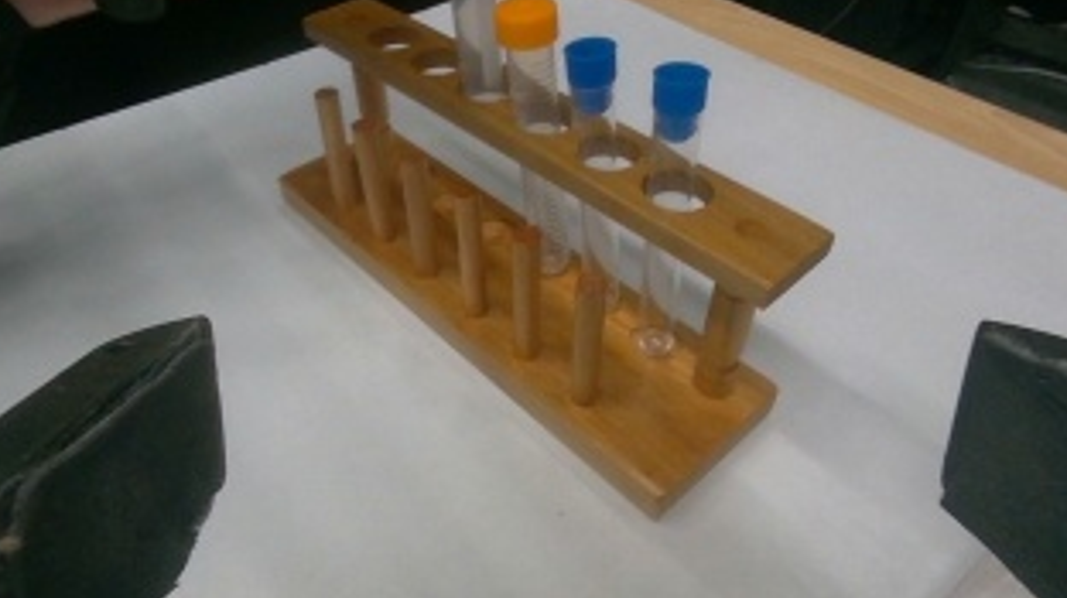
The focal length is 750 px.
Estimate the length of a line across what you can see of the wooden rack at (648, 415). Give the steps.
Real size ≈ 21.0 cm
Opposite edges: (320, 160), (775, 389)
Size in pixels = √((775 - 320)² + (389 - 160)²) = 509 px
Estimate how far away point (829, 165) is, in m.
0.39
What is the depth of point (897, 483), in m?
0.26
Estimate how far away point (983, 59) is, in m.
1.74
